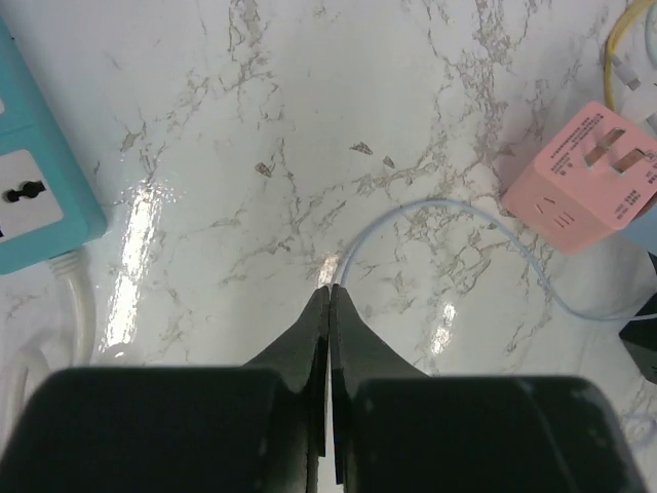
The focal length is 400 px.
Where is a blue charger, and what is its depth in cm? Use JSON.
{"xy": [51, 213], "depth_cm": 18.2}
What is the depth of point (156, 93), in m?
0.214
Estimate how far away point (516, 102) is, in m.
0.279
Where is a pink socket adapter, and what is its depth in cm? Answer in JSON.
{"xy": [589, 182], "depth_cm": 21.6}
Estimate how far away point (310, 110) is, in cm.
23.9
